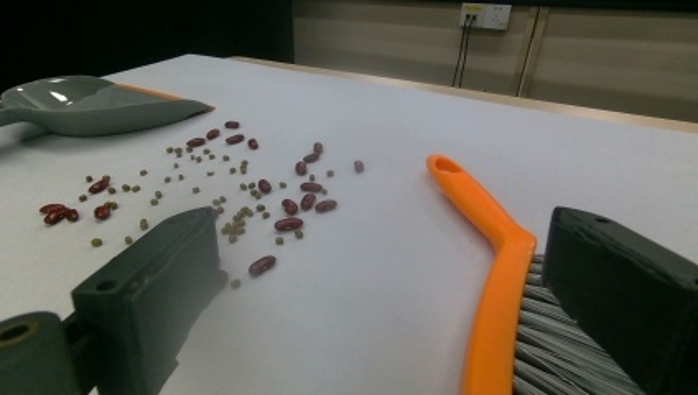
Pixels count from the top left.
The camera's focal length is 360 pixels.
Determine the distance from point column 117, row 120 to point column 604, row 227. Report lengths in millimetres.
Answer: 384 mm
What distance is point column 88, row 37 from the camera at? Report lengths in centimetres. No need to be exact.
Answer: 106 cm
